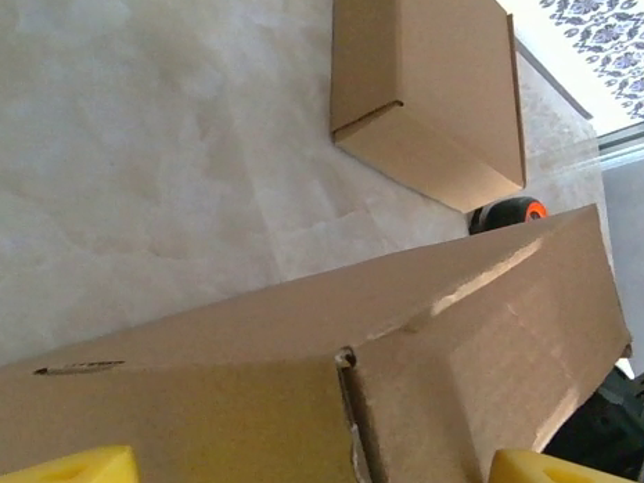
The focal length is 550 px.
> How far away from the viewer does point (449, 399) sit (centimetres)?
9.2 centimetres
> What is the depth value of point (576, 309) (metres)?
0.150 metres
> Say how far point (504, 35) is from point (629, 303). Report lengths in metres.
0.468 metres
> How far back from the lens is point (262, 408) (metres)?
0.087 metres
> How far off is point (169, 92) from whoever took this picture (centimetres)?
25.5 centimetres
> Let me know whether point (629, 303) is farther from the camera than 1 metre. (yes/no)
no
